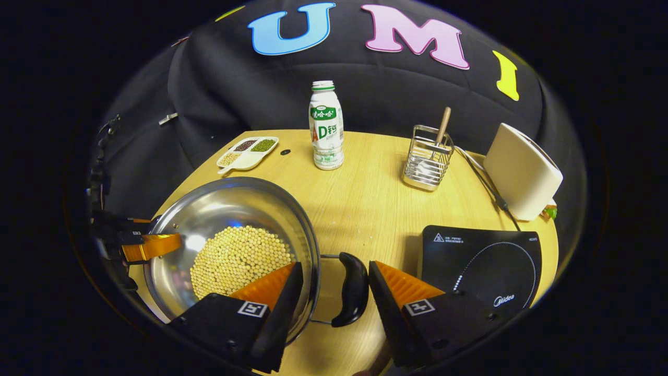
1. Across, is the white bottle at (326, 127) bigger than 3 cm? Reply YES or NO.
YES
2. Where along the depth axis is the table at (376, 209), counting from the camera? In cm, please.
Close to 27.5 cm.
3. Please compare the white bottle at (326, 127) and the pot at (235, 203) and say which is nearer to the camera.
The pot is in front.
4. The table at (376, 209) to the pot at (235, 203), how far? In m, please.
The distance is about 0.223 m.
